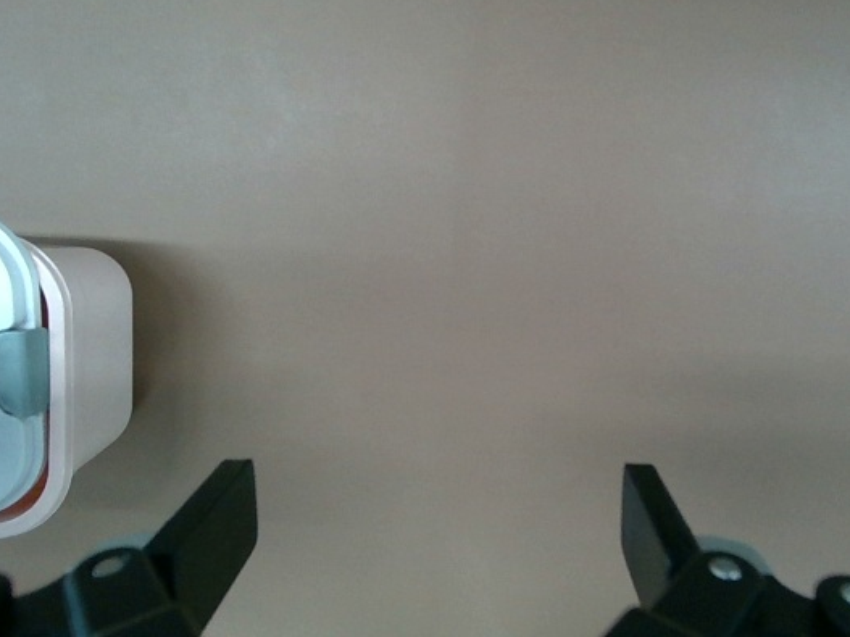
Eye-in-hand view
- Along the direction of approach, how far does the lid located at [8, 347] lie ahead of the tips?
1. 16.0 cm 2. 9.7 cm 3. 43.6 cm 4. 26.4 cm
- 4.
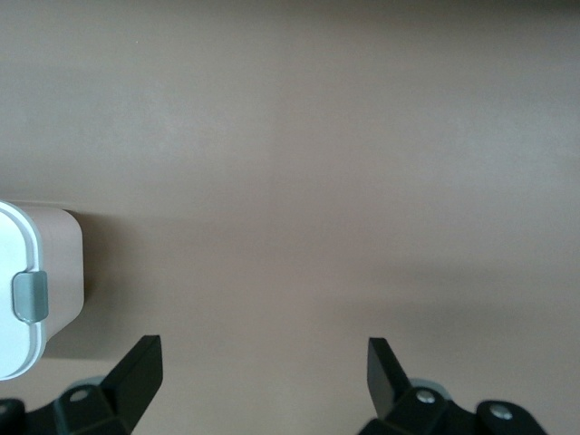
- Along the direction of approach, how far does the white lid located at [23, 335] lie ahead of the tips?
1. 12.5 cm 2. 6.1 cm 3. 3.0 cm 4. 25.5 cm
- 4.
